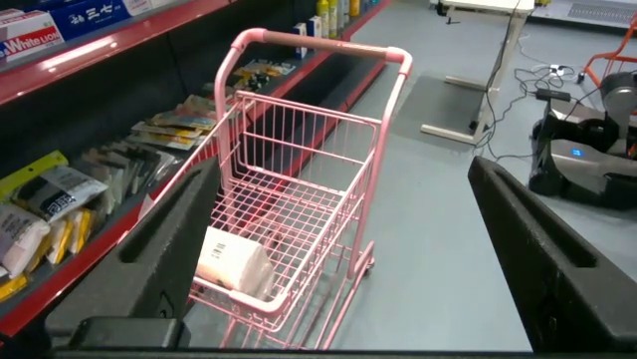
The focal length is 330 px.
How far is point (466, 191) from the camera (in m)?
1.54
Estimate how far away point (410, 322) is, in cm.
112.5
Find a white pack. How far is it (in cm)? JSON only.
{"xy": [231, 264], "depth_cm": 48.1}
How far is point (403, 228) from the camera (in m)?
1.39
